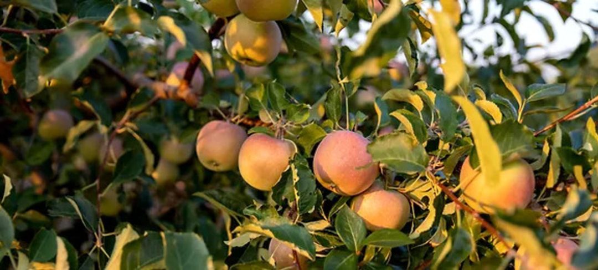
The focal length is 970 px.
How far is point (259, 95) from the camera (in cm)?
130.6
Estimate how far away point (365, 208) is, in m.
1.12
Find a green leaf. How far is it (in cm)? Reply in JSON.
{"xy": [73, 51], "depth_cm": 93.7}
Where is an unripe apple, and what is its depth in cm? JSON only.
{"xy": [500, 192], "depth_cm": 100.0}
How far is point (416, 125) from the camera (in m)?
1.07
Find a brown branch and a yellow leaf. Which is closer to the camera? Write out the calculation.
Brown branch: pixel (472, 212), depth ≈ 97.6 cm
Yellow leaf: pixel (483, 142), depth ≈ 87.1 cm
Comparison: 87.1 < 97.6
Closer: yellow leaf
